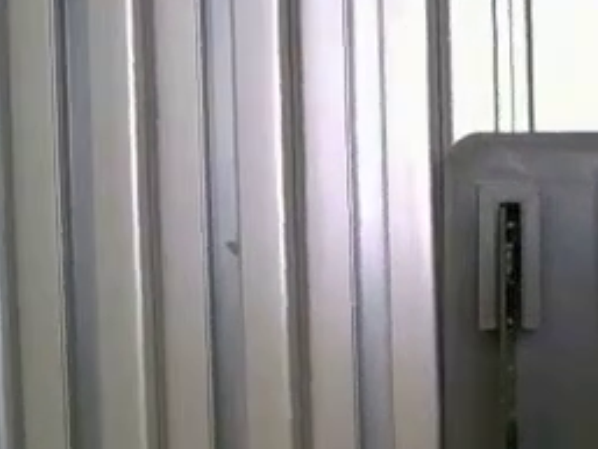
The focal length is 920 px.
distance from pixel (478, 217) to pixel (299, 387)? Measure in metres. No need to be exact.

0.07 meters

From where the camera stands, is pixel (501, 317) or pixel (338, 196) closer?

Pixel (501, 317)

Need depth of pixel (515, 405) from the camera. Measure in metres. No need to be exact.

0.23 meters

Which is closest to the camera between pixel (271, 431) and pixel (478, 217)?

Pixel (478, 217)

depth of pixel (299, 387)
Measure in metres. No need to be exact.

0.25 meters

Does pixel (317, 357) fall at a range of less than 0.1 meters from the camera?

No

